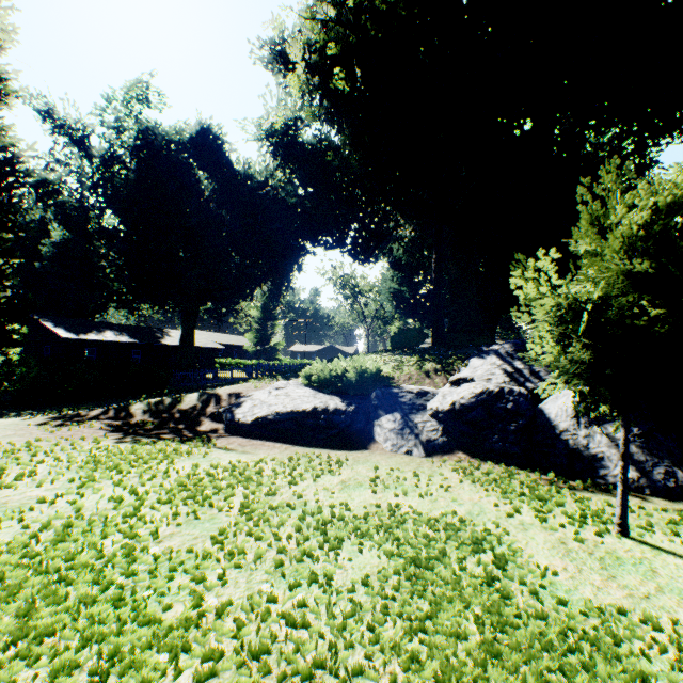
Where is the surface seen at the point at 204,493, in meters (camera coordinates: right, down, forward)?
(-2.12, 2.35, 5.28)

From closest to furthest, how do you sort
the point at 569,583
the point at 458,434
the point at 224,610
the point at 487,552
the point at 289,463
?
the point at 224,610 < the point at 569,583 < the point at 487,552 < the point at 289,463 < the point at 458,434

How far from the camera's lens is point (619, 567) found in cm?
389

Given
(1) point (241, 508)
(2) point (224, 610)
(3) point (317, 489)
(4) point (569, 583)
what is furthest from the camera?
(3) point (317, 489)

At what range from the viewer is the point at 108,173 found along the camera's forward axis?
31453 millimetres

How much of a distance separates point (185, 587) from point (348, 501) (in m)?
2.64

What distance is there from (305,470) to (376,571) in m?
3.11

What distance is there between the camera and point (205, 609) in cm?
285

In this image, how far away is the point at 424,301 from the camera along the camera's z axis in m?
37.9

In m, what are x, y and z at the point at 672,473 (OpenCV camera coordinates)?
(6.14, 2.44, 6.33)

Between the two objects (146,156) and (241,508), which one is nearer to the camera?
(241,508)

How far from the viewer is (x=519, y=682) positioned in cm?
234

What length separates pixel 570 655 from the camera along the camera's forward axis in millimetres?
2648

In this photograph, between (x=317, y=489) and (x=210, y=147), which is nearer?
(x=317, y=489)

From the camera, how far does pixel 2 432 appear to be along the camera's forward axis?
809 centimetres

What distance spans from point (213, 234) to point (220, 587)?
128 feet

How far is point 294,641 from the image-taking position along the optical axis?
2.62 metres

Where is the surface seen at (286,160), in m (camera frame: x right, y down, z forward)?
(-4.44, -14.60, 27.56)

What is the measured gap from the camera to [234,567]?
347 cm

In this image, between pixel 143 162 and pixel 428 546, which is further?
pixel 143 162

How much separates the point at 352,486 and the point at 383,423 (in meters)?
3.09

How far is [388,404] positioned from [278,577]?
6.13 metres

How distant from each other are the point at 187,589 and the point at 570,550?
4.37m
